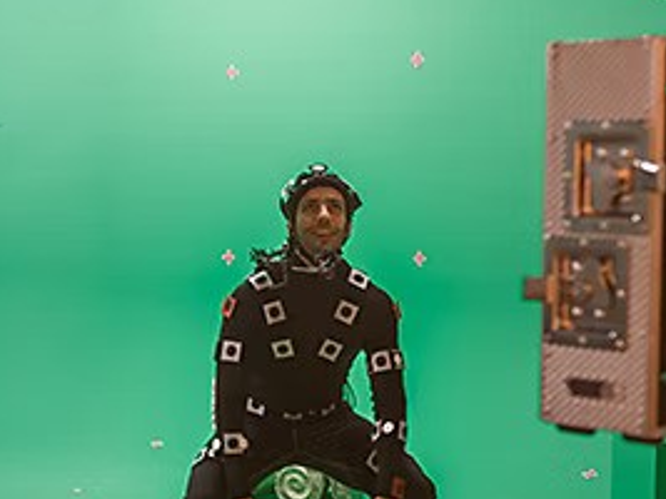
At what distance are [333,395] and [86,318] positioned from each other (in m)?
2.66

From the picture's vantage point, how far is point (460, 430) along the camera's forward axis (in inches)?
300

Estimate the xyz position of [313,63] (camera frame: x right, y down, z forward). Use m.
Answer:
(-0.09, -0.79, 7.60)

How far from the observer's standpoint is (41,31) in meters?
7.44

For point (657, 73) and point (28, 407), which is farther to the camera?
point (28, 407)

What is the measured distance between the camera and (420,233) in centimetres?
760

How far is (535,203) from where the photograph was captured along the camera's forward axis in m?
7.70

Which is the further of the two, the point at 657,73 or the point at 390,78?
the point at 390,78

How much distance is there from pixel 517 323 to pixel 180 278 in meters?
1.45

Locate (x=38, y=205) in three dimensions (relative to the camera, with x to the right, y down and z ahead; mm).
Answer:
(-1232, -183, 7428)

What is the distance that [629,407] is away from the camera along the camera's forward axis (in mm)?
2485

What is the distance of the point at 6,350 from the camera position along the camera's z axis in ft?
24.3

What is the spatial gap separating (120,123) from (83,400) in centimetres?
118

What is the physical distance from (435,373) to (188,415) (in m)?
1.08

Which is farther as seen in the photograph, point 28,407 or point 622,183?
point 28,407

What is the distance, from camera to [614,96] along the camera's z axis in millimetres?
2531

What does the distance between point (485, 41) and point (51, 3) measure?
184 cm

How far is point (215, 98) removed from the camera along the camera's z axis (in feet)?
24.8

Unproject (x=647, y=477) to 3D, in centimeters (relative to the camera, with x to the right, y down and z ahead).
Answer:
(100, 73, 571)

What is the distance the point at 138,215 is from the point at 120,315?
43 cm

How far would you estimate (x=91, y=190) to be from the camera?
7473 millimetres
